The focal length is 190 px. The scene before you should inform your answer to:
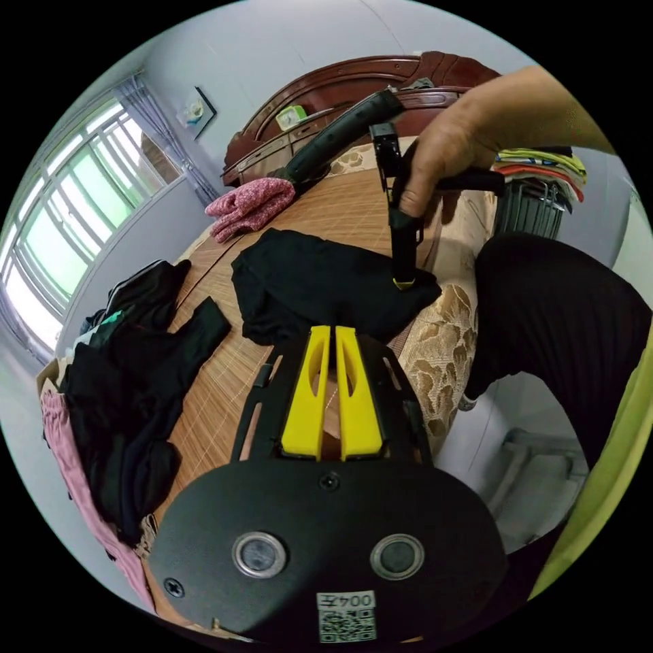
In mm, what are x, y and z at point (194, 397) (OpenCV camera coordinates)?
(-305, 148, 360)

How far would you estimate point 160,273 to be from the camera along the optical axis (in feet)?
2.276

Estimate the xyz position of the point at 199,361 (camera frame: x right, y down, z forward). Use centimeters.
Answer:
(-30.3, 6.9, 39.1)

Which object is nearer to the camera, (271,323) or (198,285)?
(271,323)

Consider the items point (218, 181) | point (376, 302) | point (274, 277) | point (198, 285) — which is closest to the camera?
point (376, 302)

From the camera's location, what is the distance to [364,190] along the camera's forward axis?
0.592 m

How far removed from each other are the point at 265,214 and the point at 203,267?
1.309ft

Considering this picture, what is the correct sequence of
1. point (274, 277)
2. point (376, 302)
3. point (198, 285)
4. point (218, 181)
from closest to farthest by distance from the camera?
point (376, 302) → point (274, 277) → point (198, 285) → point (218, 181)

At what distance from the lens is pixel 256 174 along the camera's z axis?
51.48 inches

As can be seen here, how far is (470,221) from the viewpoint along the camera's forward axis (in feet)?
1.104

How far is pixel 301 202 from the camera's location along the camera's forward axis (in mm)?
770

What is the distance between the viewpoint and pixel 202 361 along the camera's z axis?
0.394 meters

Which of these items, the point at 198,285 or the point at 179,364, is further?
the point at 198,285

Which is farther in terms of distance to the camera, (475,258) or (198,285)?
(198,285)

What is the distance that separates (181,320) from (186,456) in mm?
507

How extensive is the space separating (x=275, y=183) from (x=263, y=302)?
0.686m

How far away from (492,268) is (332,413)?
354 mm

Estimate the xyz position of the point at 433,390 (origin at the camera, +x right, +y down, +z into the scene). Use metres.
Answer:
(0.134, 0.073, 0.216)

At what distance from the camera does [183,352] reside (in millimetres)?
447

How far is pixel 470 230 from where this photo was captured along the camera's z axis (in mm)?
324

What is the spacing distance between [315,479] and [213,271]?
33.78 inches

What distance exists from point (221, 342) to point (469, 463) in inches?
38.87

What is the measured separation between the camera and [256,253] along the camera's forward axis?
53.6 cm
